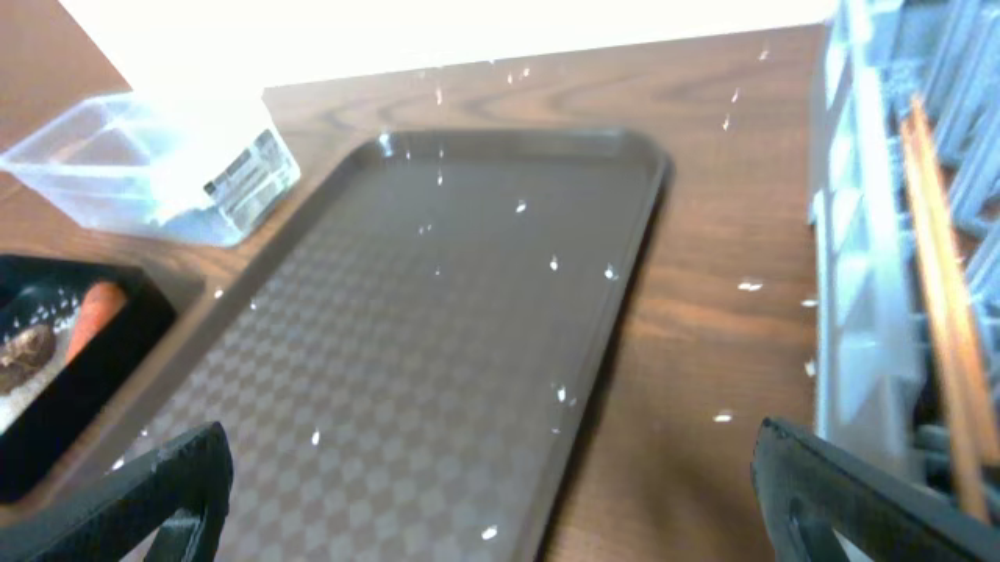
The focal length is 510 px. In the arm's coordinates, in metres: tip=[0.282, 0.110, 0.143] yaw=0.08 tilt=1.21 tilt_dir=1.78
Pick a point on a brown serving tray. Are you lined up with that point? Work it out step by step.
Brown serving tray: at (392, 344)
Where the gripper would land if lowered straight down: below the picture
Error right in the picture ≈ -0.118 m
Error up in the picture ≈ 0.155 m
Picture right, in the arm's axes = (cos(yaw), sin(yaw)) = (cos(0.08), sin(0.08)) = (0.997, 0.080)
Picture up, in the arm's axes = (-sin(yaw), cos(yaw)) = (-0.080, 0.997)
Move = error right × picture right + error up × picture up = -0.118 × (0.997, 0.080) + 0.155 × (-0.080, 0.997) = (-0.130, 0.145) m
New position = tip + move = (0.282, 0.110) + (-0.130, 0.145) = (0.152, 0.255) m
Length of the move = √((-0.130)² + 0.145²) = 0.195 m
Lined up (within 0.02 m)? 0.195 ≥ 0.02, so no
